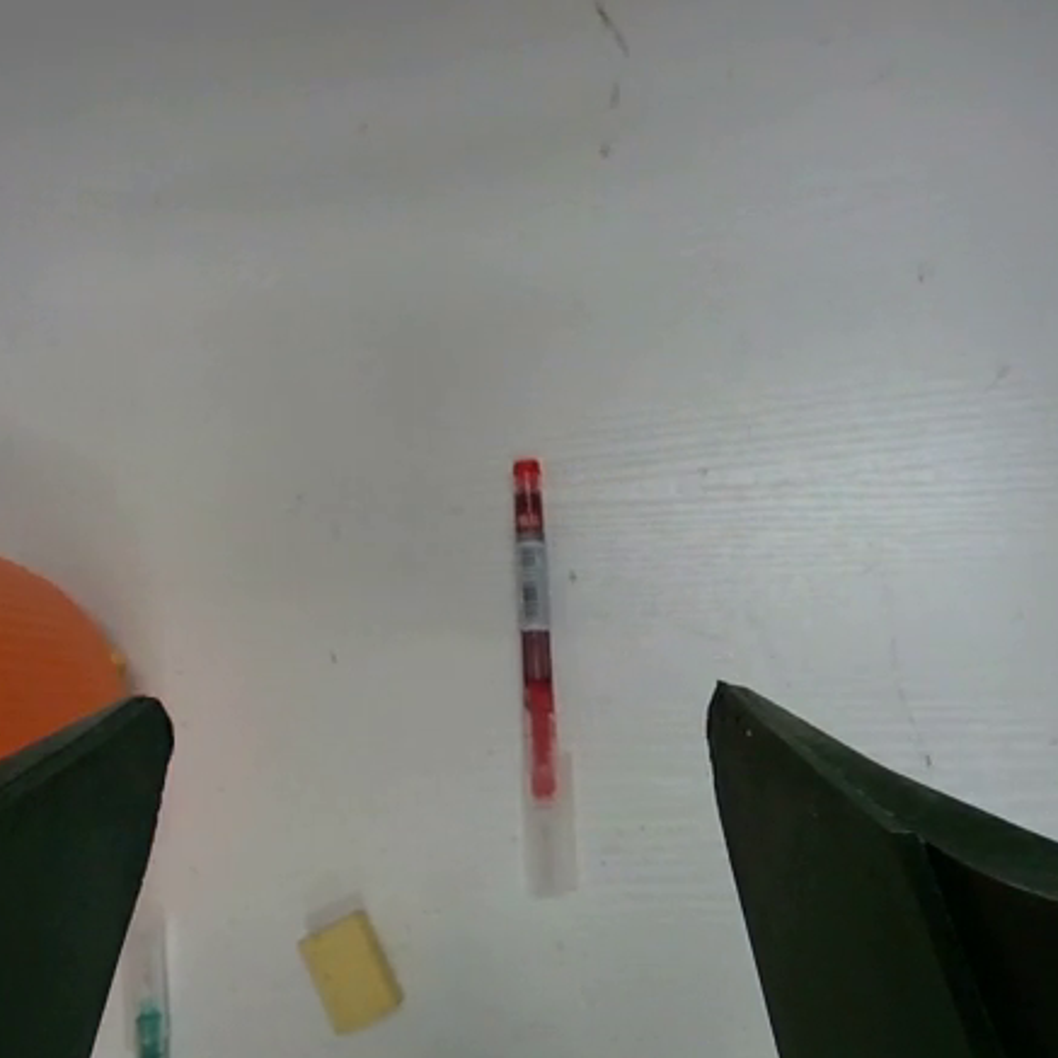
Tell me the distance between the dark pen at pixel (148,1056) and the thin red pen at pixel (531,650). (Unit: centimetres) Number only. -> 19
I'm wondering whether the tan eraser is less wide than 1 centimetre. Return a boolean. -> false
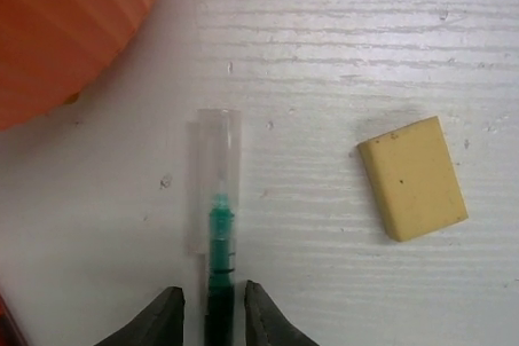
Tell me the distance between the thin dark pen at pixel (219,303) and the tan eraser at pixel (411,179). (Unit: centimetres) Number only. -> 7
